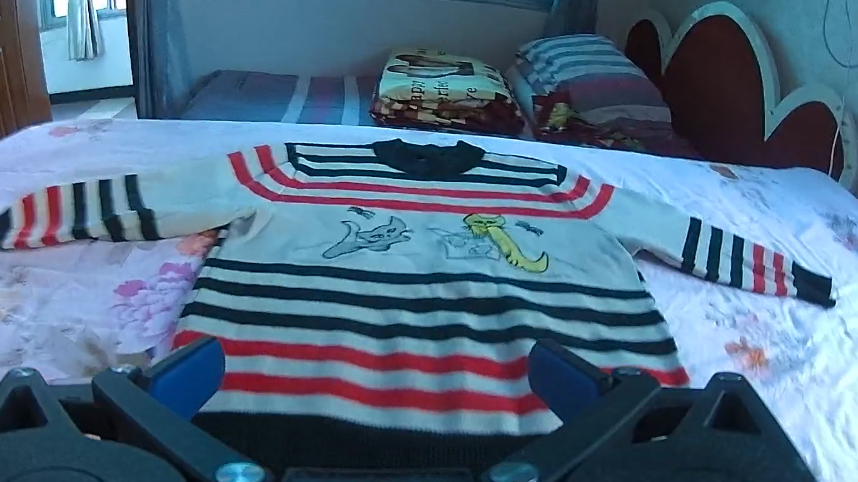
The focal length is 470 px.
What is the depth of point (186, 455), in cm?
6.5
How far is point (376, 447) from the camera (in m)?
0.273
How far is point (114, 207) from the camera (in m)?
0.478
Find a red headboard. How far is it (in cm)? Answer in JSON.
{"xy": [715, 72], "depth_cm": 131.5}
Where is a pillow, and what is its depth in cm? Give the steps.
Position in the image: (427, 87)
Endpoints: (378, 84), (511, 95)
Span in the image = √((511 - 378)² + (95 - 84)²) = 133 px
True span ≈ 44.0 cm
Depth = focal length · true span / span in the image = 470 · 44.0 / 133 = 155.5 cm
